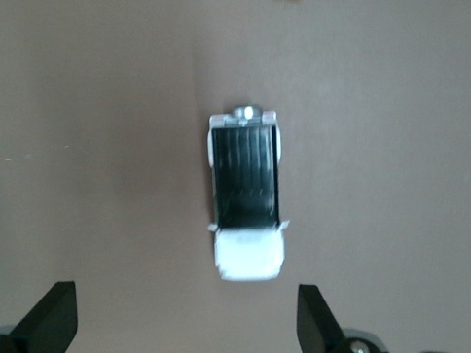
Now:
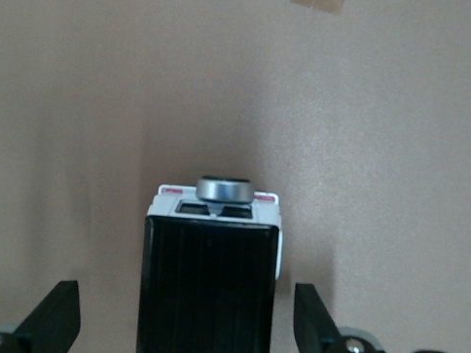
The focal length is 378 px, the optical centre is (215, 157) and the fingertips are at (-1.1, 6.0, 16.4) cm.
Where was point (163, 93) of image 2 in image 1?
[202, 65]
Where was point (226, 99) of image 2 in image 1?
[239, 63]
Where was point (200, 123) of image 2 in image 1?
[227, 79]
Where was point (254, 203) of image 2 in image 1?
[263, 117]
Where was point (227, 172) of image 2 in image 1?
[246, 103]
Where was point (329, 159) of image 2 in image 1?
[303, 90]
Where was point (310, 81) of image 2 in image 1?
[287, 45]
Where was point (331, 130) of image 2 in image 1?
[302, 73]
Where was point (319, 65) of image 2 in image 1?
[291, 35]
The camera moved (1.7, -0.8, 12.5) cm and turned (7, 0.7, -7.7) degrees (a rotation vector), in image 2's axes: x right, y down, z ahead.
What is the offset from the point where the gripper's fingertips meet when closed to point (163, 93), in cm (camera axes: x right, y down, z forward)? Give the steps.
Match in image 1: (202, 65)
Lens distortion: small
With the camera's turn undone = (202, 65) rotated by (-7, -0.7, 7.7) degrees = (207, 111)
Shift in x = 207 - 163 = 44 px
Pixels from centre = 207 - 215 = -8 px
Depth = (focal length * move right - pixels from centre * move ahead) / shift = (378 * 1.7 - (-8) * 12.5) / 44 = (642.6 - (-100)) / 44 = 742.6 / 44 = 16.9 cm
Right of the camera = (x - centre x) * depth / focal length = (163 - 215) * 16.9 / 378 = -2.3 cm
Down from the camera = (y - centre y) * depth / focal length = (93 - 157) * 16.9 / 378 = -2.9 cm
Offset = (right, down, depth) - fingertips = (-2.3, -2.9, 16.9) - (-1.1, 6.0, 16.4) = (-1.2, -8.9, 0.5) cm
Between the fingers? no
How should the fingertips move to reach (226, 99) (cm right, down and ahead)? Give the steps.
Match in image 1: (239, 63)
Lens distortion: small
With the camera's turn undone = (239, 63) rotated by (-7, -0.7, 7.7) degrees = (243, 114)
Shift in x = 243 - 226 = 17 px
Pixels from centre = 243 - 215 = 28 px
Depth = (focal length * move right - pixels from centre * move ahead) / shift = (378 * 1.7 - 28 * 12.5) / 17 = (642.6 - 350) / 17 = 292.6 / 17 = 17.2 cm
Right of the camera = (x - centre x) * depth / focal length = (226 - 215) * 17.2 / 378 = 0.5 cm
Down from the camera = (y - centre y) * depth / focal length = (99 - 157) * 17.2 / 378 = -2.6 cm
Offset = (right, down, depth) - fingertips = (0.5, -2.6, 17.2) - (-1.1, 6.0, 16.4) = (1.6, -8.6, 0.8) cm
Between the fingers? no
